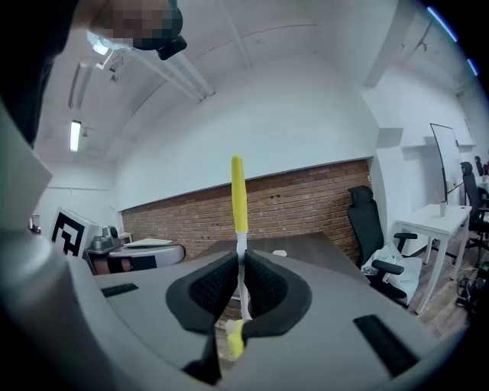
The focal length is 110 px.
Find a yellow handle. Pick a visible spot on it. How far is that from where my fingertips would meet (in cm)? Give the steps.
Where the fingertips would meet: pixel (237, 247), depth ≈ 10.7 cm
Yellow handle: pixel (238, 189), depth ≈ 11.9 cm
Forward = object depth − fingertip depth = 11.9 − 10.7 = 1.2 cm
Right of the fingertips ≈ 0.0 cm
Down from the fingertips ≈ -5.7 cm
Total distance = √(forward² + right² + down²) = √(1.2² + 0.0² + (-5.7)²) = 5.8 cm
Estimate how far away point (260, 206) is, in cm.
123.5
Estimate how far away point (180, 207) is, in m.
1.58
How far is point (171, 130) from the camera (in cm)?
151.7
